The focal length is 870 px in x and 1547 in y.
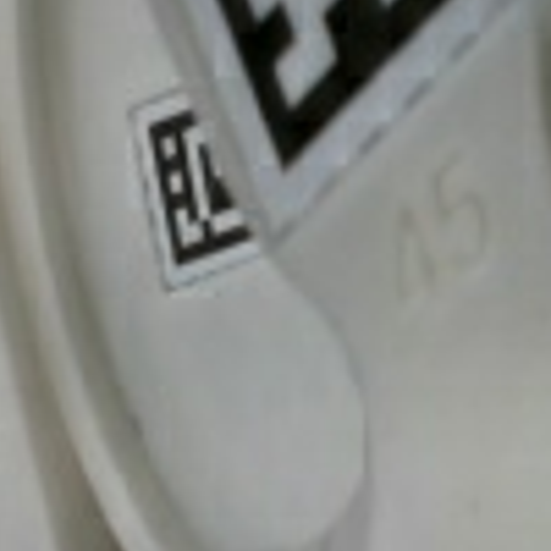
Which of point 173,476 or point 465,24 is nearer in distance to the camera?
point 465,24

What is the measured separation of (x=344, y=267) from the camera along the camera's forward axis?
0.08m

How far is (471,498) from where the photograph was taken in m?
0.08

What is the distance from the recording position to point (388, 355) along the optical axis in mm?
79

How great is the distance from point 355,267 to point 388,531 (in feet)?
0.05

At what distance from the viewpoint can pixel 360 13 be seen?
7.3 cm

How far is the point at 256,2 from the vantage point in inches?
2.92

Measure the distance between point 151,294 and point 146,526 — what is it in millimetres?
31

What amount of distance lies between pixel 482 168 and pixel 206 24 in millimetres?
25

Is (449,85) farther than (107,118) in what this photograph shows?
No

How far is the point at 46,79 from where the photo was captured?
19.2cm

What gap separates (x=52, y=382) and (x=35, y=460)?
0.035ft

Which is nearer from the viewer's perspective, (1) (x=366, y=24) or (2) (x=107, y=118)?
(1) (x=366, y=24)

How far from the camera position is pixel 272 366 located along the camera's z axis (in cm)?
20.6

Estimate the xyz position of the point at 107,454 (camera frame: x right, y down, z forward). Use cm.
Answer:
(-3.8, 2.3, 20.4)

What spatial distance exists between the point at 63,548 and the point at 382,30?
14.4 centimetres

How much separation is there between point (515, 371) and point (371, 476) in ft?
0.05

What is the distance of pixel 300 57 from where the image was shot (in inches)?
2.94

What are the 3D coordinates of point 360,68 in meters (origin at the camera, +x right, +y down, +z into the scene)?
(0.007, -0.010, 0.074)

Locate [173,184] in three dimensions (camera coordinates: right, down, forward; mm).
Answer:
(-23, -11, 198)

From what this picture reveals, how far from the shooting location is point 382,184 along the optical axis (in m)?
0.08
